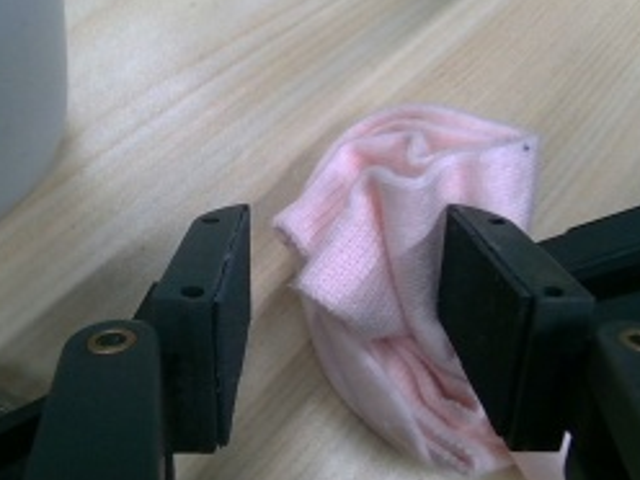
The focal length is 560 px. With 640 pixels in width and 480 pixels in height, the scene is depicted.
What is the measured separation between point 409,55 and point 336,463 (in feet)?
0.369

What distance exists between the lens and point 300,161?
0.141 m

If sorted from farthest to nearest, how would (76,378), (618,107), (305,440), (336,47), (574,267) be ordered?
1. (618,107)
2. (336,47)
3. (305,440)
4. (574,267)
5. (76,378)

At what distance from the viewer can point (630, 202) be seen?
0.567 feet

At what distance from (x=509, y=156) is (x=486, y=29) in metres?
0.100

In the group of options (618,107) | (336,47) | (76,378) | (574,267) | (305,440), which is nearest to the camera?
(76,378)

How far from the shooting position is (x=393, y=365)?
11.0 centimetres

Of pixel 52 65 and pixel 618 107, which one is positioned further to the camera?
pixel 618 107

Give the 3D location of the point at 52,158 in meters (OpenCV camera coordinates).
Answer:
(-0.059, -0.018, 0.122)

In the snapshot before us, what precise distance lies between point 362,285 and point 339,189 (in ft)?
0.061

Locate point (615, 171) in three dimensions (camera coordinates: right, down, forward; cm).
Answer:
(9.1, -2.1, 17.5)

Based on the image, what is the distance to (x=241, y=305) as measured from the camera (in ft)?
0.304

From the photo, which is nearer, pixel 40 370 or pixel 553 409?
pixel 553 409

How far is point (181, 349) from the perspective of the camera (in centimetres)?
7.6

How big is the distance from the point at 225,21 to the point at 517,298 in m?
0.111

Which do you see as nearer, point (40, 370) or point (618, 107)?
point (40, 370)

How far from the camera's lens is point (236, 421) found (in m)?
0.116

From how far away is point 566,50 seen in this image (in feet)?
0.608

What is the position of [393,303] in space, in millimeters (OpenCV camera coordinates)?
(14, 12, 107)

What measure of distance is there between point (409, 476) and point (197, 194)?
0.080m

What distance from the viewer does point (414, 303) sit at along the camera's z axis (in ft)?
0.344

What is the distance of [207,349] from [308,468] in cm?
5.5

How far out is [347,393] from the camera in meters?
0.119
